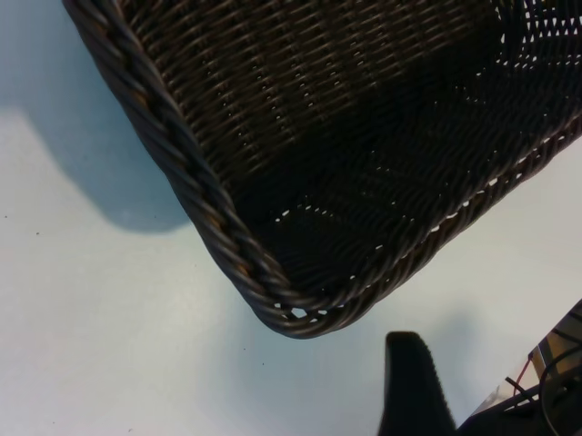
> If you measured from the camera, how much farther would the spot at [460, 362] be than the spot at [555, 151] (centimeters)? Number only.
13.0
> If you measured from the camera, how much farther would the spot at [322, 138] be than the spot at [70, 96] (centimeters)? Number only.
2.9
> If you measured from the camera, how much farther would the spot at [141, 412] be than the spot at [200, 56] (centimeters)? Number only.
3.8
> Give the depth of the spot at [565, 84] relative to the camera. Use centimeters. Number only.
17.8
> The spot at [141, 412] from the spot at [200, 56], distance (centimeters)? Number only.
13.6
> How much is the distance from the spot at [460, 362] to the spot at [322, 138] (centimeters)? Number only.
19.0
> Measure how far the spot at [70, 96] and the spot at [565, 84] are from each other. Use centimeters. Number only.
17.3
